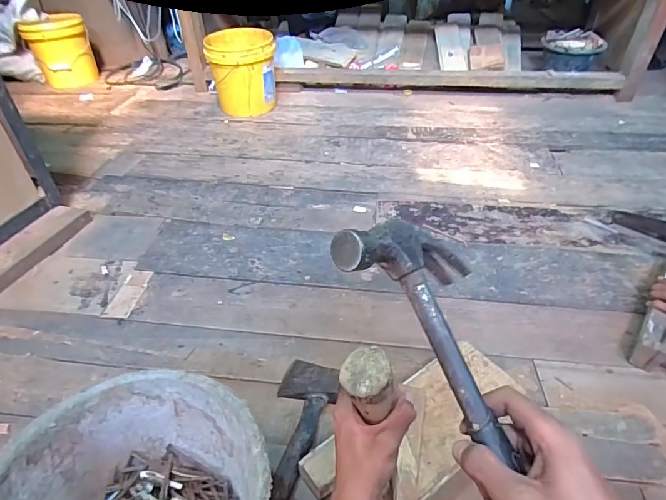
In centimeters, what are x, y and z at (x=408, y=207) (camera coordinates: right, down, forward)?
(20.7, -11.8, 117.8)

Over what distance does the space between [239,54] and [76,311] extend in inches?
40.41

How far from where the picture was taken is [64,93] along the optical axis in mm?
1829

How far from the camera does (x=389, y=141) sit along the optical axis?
4.873ft

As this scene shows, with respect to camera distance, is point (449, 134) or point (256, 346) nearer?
point (256, 346)

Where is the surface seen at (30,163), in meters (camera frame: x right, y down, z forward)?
(-0.714, -0.205, 1.015)

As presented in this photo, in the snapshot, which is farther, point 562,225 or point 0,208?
point 562,225

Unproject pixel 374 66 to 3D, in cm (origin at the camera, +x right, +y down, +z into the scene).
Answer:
(17.7, -77.9, 182.6)

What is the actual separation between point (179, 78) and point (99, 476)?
178.0 centimetres

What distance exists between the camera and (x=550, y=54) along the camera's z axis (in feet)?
5.781

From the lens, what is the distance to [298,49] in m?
1.971

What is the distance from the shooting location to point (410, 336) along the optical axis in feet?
2.699

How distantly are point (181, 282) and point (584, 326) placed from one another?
0.840 m

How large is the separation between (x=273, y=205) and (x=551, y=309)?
729 millimetres

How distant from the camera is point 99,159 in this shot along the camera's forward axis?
4.559ft

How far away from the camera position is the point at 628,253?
3.321ft

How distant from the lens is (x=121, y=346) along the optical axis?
812 mm

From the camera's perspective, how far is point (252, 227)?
1100 mm

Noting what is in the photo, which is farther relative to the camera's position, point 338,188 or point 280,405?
point 338,188

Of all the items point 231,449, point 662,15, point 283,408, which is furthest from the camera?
point 662,15

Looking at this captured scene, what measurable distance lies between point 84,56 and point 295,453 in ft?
6.324

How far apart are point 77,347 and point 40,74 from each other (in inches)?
64.90

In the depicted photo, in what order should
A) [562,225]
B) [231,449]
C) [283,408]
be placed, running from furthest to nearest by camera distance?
[562,225] → [283,408] → [231,449]
